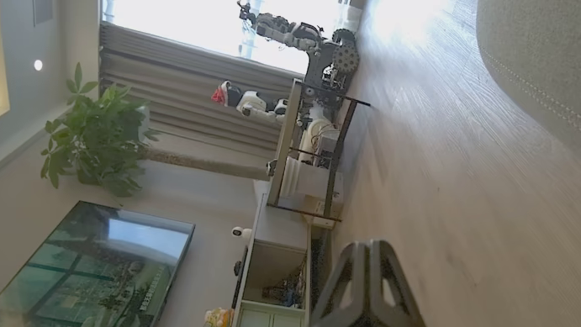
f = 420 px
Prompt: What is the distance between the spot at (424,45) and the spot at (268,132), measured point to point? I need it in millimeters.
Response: 2426

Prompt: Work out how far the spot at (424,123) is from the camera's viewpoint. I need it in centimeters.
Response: 145.3

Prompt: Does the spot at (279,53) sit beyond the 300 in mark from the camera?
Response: No.

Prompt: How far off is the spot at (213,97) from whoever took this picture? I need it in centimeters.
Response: 373.5

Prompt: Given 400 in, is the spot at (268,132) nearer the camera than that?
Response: Yes.

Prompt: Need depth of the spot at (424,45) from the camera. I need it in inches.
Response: 65.0

